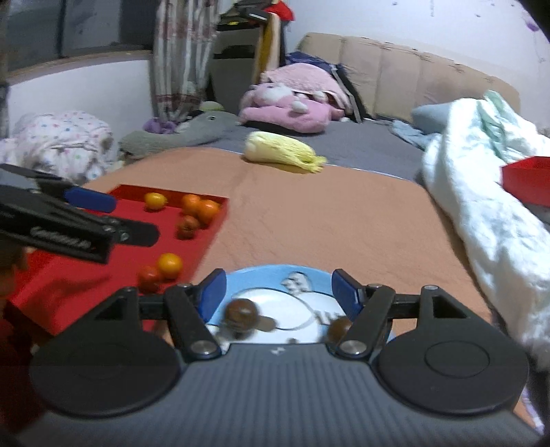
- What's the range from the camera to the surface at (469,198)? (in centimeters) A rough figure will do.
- Somewhere near 37 cm.
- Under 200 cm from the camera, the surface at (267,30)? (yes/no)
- yes
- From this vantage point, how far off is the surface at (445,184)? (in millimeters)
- Somewhere near 480 mm.
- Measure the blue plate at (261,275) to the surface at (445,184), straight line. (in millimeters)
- It comes to 453 mm.
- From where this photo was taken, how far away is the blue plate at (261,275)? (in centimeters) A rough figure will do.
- Looks like 29 cm.
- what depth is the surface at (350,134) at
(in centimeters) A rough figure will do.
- Maybe 108 cm.
